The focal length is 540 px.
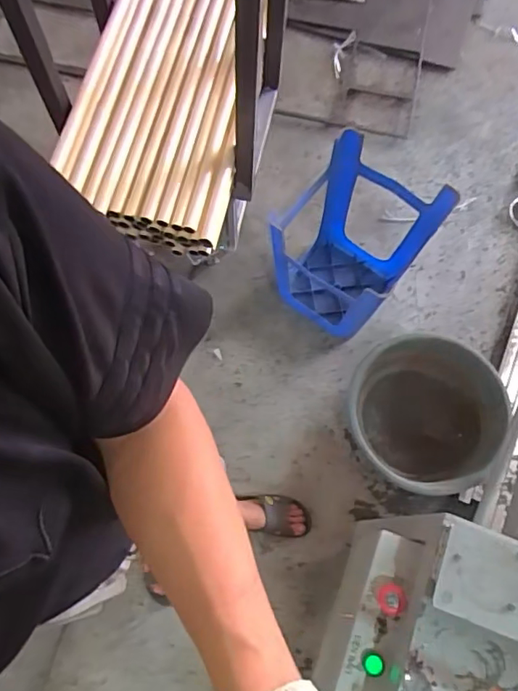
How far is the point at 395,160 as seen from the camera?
1814mm

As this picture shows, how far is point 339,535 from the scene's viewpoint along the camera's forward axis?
142.9 centimetres

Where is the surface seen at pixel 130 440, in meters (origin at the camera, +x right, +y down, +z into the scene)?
(-0.088, 0.065, 0.371)

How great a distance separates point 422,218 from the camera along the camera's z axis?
4.559 ft

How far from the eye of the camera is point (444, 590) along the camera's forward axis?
2.275ft

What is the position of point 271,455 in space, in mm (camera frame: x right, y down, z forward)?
(35, 301, 1481)

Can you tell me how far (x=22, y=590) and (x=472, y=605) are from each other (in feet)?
1.888

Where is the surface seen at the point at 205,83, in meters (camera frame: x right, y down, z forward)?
(-0.148, -0.725, 1.501)

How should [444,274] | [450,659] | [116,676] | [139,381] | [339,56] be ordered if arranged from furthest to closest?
[339,56], [444,274], [116,676], [450,659], [139,381]

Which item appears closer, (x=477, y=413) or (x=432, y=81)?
(x=477, y=413)

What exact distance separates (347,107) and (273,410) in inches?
43.17

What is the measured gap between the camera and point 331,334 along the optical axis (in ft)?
5.168

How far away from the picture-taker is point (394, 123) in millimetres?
1895

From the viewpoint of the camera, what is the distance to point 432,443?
1.448m

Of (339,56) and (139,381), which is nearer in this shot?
(139,381)

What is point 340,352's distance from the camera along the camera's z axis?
1.563 meters

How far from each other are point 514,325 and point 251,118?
102.0 centimetres

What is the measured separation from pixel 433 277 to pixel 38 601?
155.1 centimetres

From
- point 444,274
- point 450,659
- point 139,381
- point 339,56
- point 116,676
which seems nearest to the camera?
point 139,381

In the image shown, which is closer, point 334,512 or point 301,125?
point 334,512

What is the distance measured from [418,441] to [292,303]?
0.519 m

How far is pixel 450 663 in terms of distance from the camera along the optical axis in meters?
0.690

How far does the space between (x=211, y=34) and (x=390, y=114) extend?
721 millimetres
